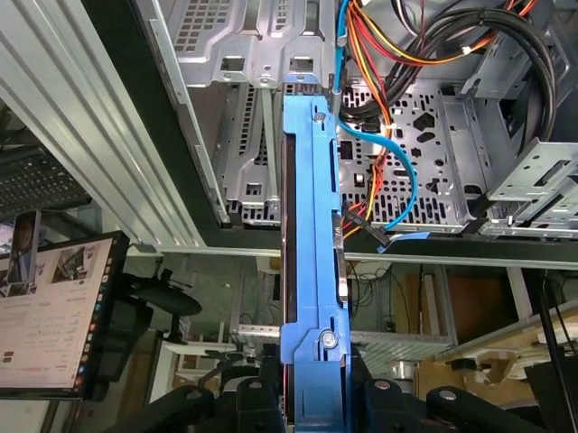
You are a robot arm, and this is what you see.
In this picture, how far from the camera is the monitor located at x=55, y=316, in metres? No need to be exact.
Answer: 0.72 m from the camera.
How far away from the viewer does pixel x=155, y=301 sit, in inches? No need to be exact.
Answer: The depth is 92 in.
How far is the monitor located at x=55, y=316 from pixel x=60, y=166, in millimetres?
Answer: Around 302 mm, point to point.
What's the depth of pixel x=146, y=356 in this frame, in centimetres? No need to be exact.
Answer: The depth is 379 cm.
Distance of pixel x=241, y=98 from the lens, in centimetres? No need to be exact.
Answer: It's 34 cm away.
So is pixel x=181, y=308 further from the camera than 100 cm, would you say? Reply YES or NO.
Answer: YES.
